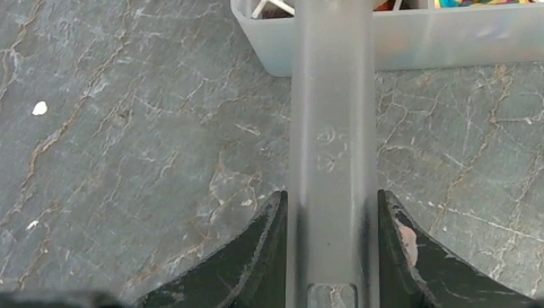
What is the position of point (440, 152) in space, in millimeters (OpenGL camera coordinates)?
(75, 0, -210)

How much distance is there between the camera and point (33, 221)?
23.9 cm

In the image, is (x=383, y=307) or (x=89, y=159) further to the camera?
(x=89, y=159)

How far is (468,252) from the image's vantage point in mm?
200

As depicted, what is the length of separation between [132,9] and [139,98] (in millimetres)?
47

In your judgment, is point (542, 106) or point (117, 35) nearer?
point (542, 106)

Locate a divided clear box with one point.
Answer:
[532, 28]

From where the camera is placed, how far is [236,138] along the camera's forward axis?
0.229m

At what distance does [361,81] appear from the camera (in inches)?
5.60

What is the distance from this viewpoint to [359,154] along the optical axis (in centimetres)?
13.4

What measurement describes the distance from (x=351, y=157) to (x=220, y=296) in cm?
6.6

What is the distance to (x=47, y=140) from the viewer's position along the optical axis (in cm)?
24.6

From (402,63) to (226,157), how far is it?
0.297ft

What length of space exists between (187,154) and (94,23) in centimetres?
8.5

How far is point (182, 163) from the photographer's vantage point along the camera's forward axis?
232 mm

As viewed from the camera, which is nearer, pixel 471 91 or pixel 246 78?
pixel 471 91

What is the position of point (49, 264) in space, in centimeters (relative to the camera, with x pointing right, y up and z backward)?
(-9.8, -4.9, -23.3)

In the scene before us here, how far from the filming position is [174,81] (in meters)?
0.240
